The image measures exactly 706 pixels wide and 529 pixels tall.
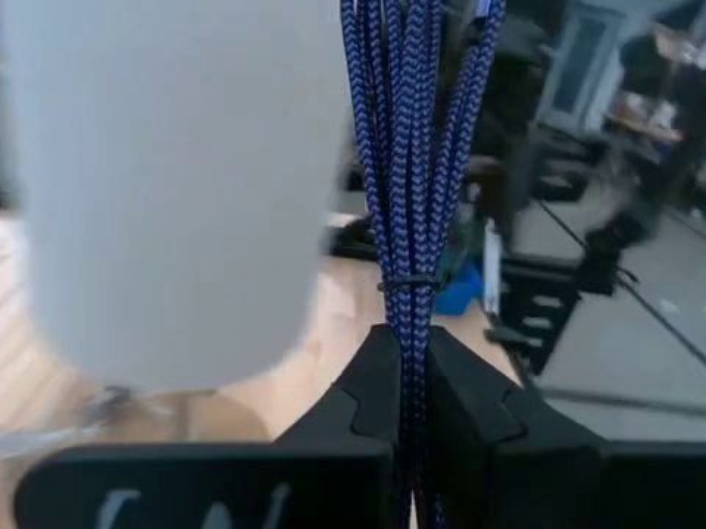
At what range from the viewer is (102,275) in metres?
0.211

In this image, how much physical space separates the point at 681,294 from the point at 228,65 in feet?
12.852

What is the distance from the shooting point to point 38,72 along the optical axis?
0.580 feet

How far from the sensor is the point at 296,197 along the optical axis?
0.718 ft

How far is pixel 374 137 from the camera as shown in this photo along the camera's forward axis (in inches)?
3.98

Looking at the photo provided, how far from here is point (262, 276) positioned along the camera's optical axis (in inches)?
8.96

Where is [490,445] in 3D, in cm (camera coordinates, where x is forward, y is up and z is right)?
(5.9, -2.3, 1.7)

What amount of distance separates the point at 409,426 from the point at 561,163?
284 millimetres

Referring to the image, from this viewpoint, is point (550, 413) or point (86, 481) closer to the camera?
point (86, 481)

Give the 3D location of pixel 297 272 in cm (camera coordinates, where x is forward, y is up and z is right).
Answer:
(24.6, -0.4, -2.8)

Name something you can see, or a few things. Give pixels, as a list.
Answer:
- thin tie (400, 284)

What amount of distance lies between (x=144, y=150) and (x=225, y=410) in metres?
0.313

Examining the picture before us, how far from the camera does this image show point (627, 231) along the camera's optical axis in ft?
2.635

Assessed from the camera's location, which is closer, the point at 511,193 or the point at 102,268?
the point at 102,268

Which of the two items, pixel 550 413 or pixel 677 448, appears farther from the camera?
pixel 550 413

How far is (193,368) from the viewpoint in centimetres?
23.6

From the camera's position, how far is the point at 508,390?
0.072 m

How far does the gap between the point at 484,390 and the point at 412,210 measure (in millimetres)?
42
